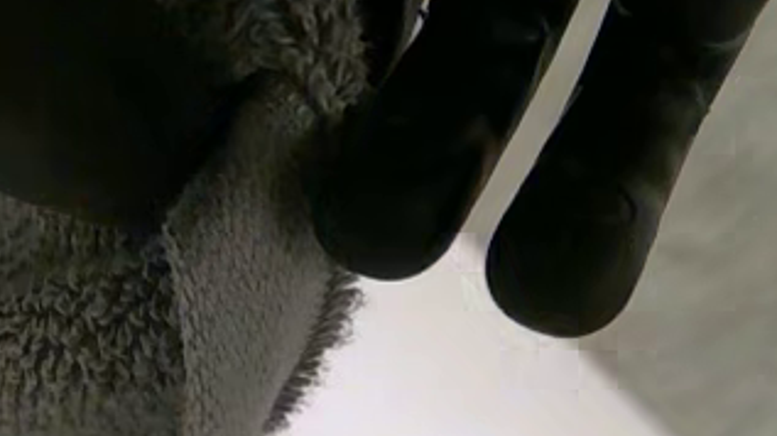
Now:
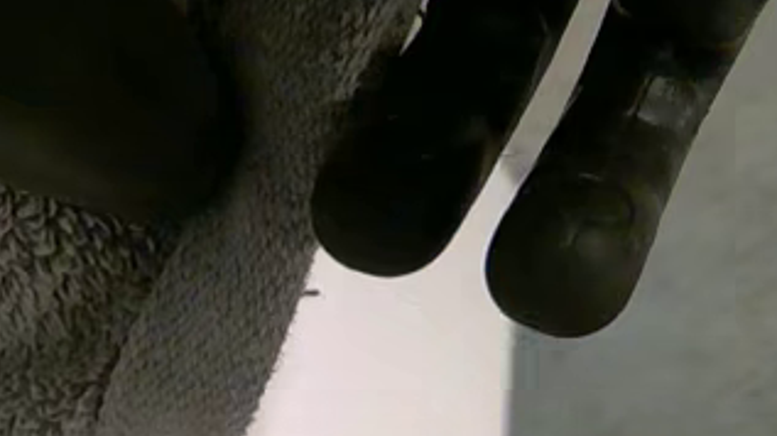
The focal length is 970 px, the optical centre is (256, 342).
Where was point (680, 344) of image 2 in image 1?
out of view
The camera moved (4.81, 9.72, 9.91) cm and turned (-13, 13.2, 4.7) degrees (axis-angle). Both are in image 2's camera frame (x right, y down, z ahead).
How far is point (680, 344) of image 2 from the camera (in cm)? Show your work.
Same point in image 1: out of view, so can't triangulate
Depth by eye ≈ 74.5 cm
